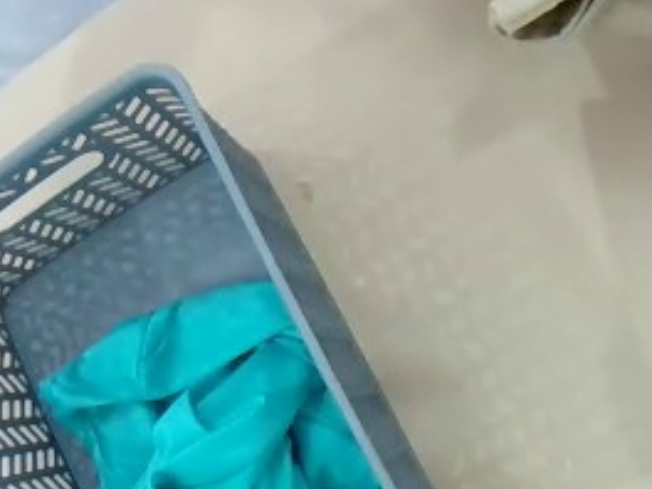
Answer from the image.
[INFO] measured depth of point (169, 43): 57.1 centimetres.
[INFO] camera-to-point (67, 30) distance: 161.6 centimetres.
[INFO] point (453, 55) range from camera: 52.2 centimetres.
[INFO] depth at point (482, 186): 50.7 centimetres.
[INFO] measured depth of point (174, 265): 54.4 centimetres.
